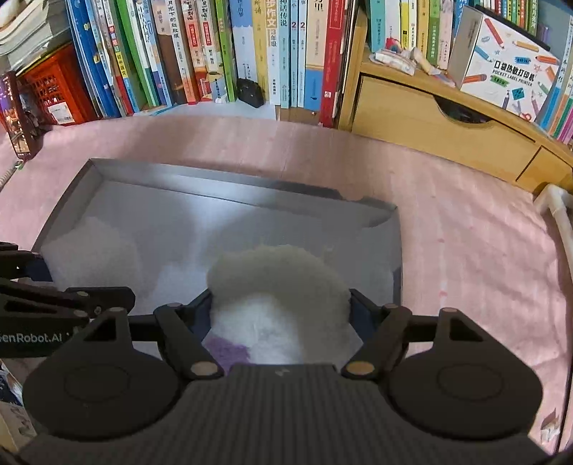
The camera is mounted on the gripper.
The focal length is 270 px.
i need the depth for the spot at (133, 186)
The range from the camera to the spot at (133, 186) is 229 millimeters.

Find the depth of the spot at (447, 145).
Judging by eye, the spot at (447, 145) is 243 millimeters from the camera.

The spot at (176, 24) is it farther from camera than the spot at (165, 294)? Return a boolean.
True

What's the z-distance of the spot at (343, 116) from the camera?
The camera is separated from the spot at (343, 116) by 267 millimeters.

